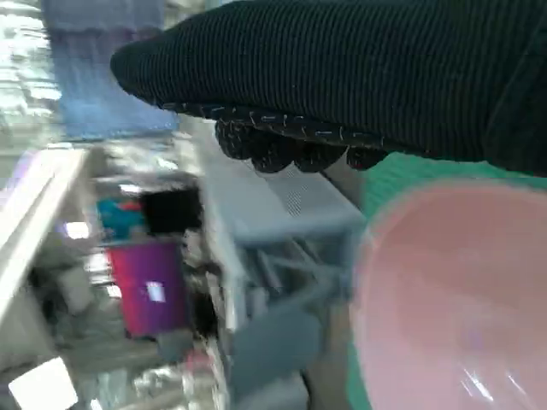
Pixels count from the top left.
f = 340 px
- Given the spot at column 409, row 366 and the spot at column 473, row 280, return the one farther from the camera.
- The spot at column 409, row 366
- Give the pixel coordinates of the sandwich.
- Not in the image
